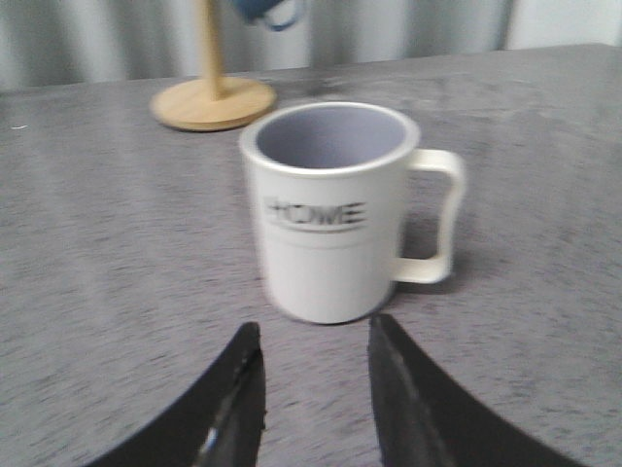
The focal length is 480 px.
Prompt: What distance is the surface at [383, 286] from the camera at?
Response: I'd say 0.265 m.

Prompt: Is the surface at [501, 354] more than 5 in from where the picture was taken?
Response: yes

